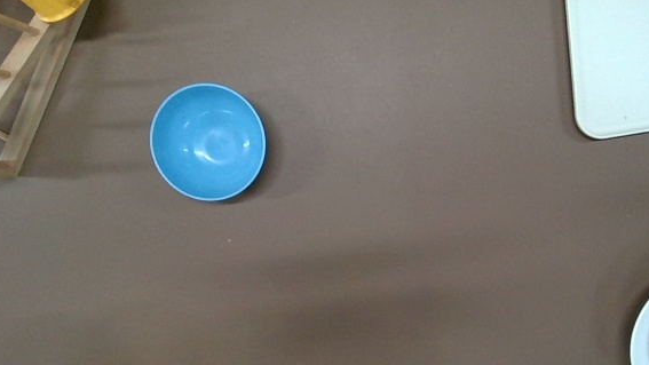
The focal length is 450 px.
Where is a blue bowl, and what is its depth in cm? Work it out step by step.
Pixel: (207, 133)
Edges: (207, 84), (207, 200)
Size in the image = 200 − 84 = 116 px
True size ≈ 13.8 cm
Depth = focal length × true size ÷ size in the image = 450 × 13.8 ÷ 116 = 53.5 cm
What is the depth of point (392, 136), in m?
0.560
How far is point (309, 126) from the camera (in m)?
0.558
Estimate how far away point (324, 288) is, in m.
0.590
